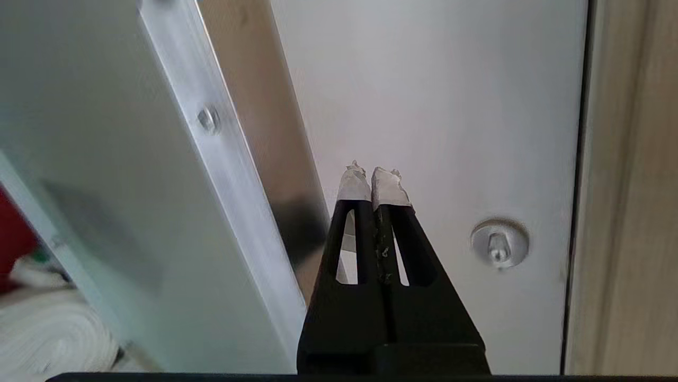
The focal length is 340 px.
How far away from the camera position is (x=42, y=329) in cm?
54.0

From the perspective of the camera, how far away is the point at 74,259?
0.534 metres

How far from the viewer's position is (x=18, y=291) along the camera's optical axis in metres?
0.557

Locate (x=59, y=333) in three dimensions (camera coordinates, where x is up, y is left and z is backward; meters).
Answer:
(-0.232, 0.462, -0.557)

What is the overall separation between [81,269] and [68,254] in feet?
0.098

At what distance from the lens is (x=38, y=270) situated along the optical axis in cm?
57.7

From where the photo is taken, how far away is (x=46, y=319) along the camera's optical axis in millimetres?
544

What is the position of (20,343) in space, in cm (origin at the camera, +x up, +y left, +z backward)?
(-23.0, 48.9, -52.0)

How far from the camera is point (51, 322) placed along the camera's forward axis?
549 millimetres

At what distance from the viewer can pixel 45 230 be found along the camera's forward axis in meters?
0.509

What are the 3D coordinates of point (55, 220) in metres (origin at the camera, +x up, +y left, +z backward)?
(-0.043, 0.423, -0.504)

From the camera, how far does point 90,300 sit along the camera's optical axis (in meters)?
0.560

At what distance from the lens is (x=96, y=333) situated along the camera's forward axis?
597 mm
